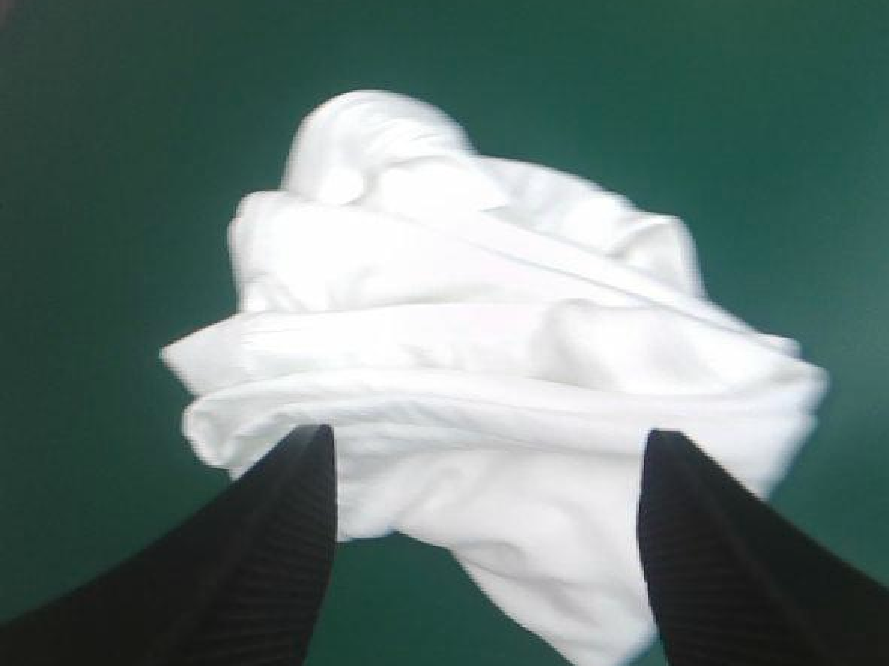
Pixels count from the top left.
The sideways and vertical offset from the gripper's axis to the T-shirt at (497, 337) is 0.005 metres to the right and 0.043 metres down.
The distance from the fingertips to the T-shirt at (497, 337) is 0.155 metres.
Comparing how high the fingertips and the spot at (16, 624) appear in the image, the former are higher.
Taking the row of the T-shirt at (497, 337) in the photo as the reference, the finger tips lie below it.
